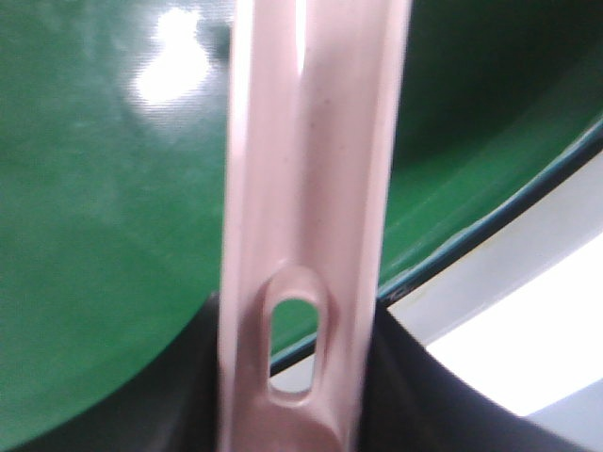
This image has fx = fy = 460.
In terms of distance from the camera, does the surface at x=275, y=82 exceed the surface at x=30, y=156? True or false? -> False
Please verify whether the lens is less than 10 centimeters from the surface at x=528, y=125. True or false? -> False
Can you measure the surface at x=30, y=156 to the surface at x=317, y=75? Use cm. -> I'd say 14.1 centimeters.
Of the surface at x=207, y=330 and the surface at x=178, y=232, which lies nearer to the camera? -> The surface at x=207, y=330 is closer to the camera.
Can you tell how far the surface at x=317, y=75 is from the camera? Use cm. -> I'd estimate 10.7 centimeters.
